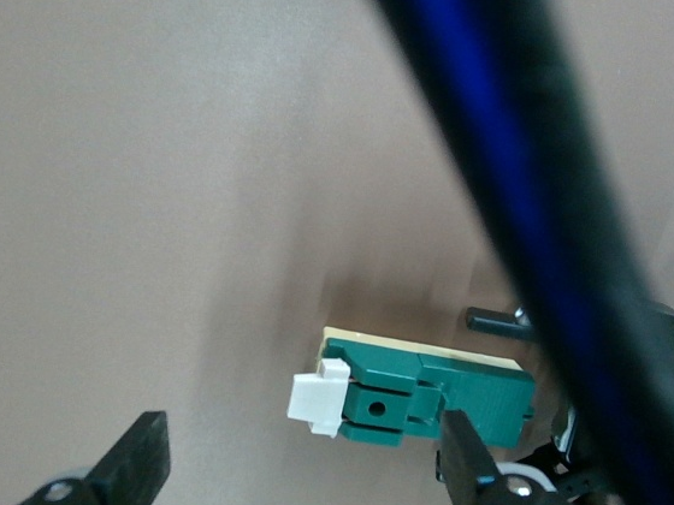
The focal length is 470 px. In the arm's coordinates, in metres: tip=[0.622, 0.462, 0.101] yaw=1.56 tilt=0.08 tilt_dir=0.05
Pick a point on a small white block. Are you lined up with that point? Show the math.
Small white block: pixel (317, 397)
Going straight down, the gripper lands at: (313, 321)
Gap right in the picture ≈ 0.002 m
Gap up in the picture ≈ -0.023 m
Picture right, in the arm's axes = (cos(yaw), sin(yaw)) = (cos(1.56), sin(1.56)) = (0.011, 1.000)
Picture up, in the arm's axes = (-sin(yaw), cos(yaw)) = (-1.000, 0.011)
Move = gap right * picture right + gap up * picture up = 0.002 * (0.011, 1.000) + (-0.023) * (-1.000, 0.011) = (0.023, 0.002) m
New position = tip + move = (0.622, 0.462) + (0.023, 0.002) = (0.645, 0.464) m
Length of the move = sqrt(0.023^2 + 0.002^2) = 0.023 m
Lined up (within 0.02 m)? 0.023 >= 0.02, so no
